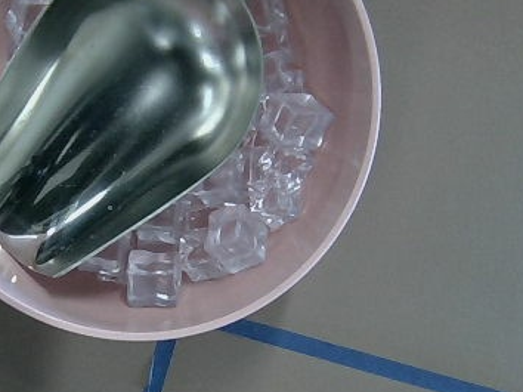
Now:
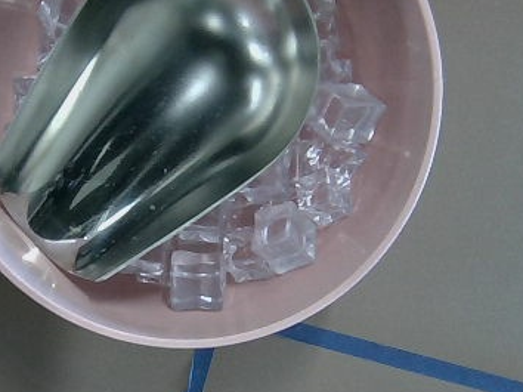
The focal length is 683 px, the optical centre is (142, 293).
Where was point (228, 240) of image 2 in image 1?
[184, 241]
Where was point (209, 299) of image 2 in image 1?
[164, 297]
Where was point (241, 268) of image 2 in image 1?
[195, 267]
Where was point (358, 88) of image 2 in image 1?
[308, 97]
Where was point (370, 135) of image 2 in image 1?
[319, 142]
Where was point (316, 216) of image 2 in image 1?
[268, 219]
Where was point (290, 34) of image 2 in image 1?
[238, 45]
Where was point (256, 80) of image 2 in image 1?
[208, 88]
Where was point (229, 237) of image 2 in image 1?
[186, 238]
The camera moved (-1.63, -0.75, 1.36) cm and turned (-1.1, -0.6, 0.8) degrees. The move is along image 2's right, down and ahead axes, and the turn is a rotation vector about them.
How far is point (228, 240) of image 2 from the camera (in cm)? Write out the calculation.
Match in image 1: (184, 241)
Lens distortion: small
Without the rotation = (184, 241) rotated by (1.1, 0.6, -0.8) degrees = (190, 227)
Disparity in x = 190 - 228 = -38 px
Pixels from centre = 190 - 142 = 48 px
Depth = (focal length × move right - pixels from centre × move ahead) / disparity = (683 × (-1.63) - 48 × 1.36) / (-38) = (-1113.29 - 65.28) / (-38) = -1178.57 / (-38) = 31.0 cm
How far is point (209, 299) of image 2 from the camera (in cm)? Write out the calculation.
Match in image 1: (164, 297)
Lens distortion: small
Without the rotation = (164, 297) rotated by (1.1, 0.6, -0.8) degrees = (171, 284)
Disparity in x = 171 - 209 = -38 px
Pixels from centre = 171 - 142 = 29 px
Depth = (focal length × move right - pixels from centre × move ahead) / disparity = (683 × (-1.63) - 29 × 1.36) / (-38) = (-1113.29 - 39.44) / (-38) = -1152.73 / (-38) = 30.3 cm
